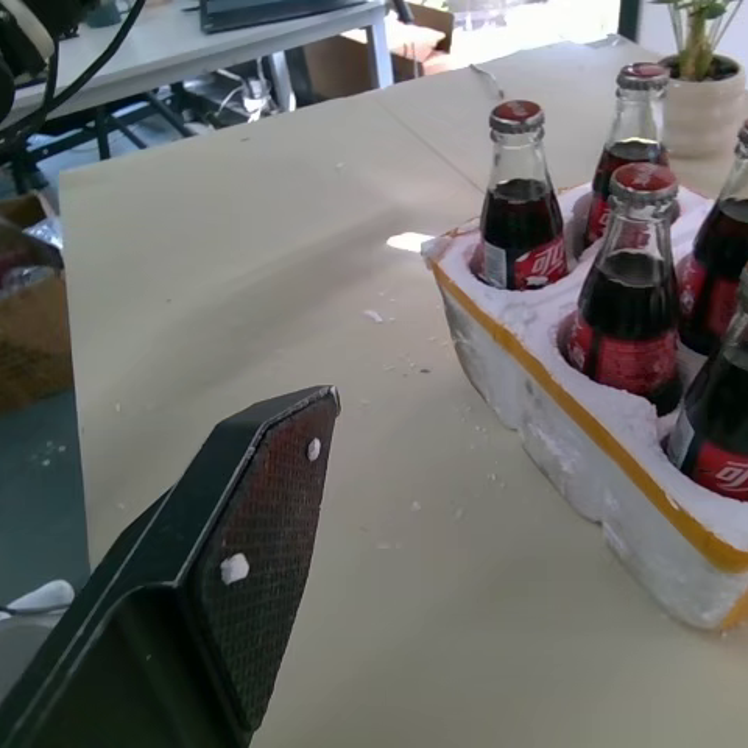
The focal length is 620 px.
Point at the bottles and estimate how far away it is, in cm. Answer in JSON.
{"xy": [627, 295], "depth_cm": 26.4}
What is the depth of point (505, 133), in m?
0.304
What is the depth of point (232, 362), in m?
0.470
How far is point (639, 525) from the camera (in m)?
0.273
